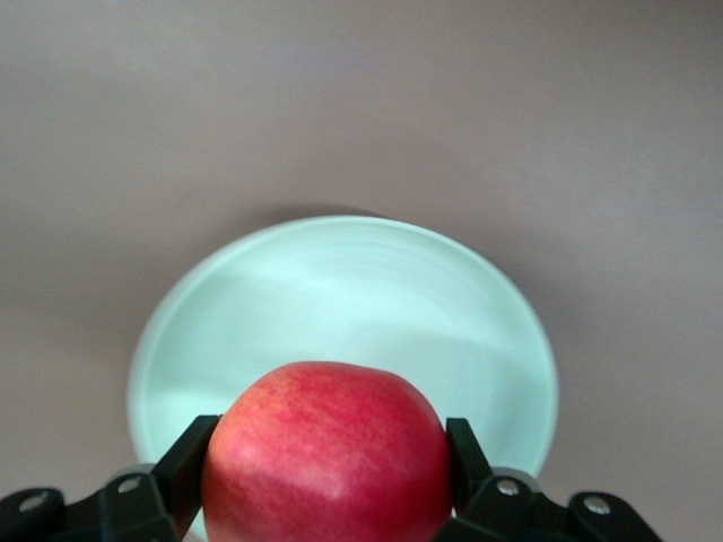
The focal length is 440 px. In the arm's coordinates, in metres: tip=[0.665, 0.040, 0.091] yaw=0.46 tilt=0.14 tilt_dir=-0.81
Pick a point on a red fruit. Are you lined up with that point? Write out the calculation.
Red fruit: at (330, 451)
Spot straight below the gripper: (336, 348)
Gap right in the picture ~ -0.001 m
Gap up in the picture ~ 0.024 m, after correcting for the viewing angle (in raw pixels, the point is below the landing spot)
Picture right, in the arm's axes = (cos(yaw), sin(yaw)) = (cos(0.46), sin(0.46)) = (0.896, 0.444)
Picture up, in the arm's axes = (-sin(yaw), cos(yaw)) = (-0.444, 0.896)
Move = gap right * picture right + gap up * picture up = -0.001 * (0.896, 0.444) + 0.024 * (-0.444, 0.896) = (-0.012, 0.021) m
Target = tip + move = (0.665, 0.040) + (-0.012, 0.021) = (0.653, 0.061) m
Length of the move = sqrt((-0.012)**2 + 0.021**2) = 0.024 m
Lined up (within 0.02 m)? 0.024 >= 0.02, so no
